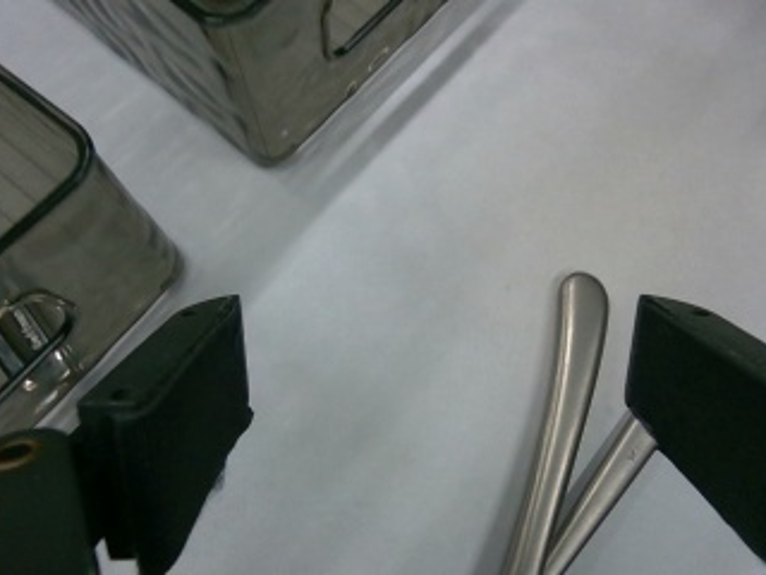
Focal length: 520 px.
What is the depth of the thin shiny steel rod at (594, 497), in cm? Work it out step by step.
Actual size ≈ 1.4 cm
Endpoints: (577, 485), (612, 509)
Apparent size = √((612 − 577)² + (509 − 485)²) = 42 px
Depth = focal length × actual size ÷ apparent size = 520 × 1.4 ÷ 42 = 17.3 cm
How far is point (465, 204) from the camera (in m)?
0.20
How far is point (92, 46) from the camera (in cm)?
20.8
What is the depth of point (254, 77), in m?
0.15
